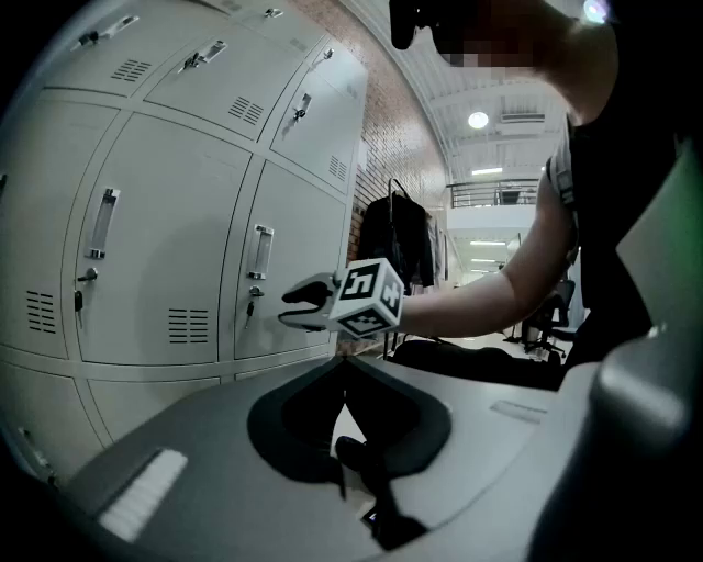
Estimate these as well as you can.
How far into the scene is the surface at (423, 274), counting from the camera in cm? Roughly 103.8 centimeters from the viewpoint.
Find the depth of the surface at (381, 326). (Unit: cm) Depth: 18.6 centimeters.
How far is the dark coat from where the picture was taken in cm? Depth: 102.3 centimeters.
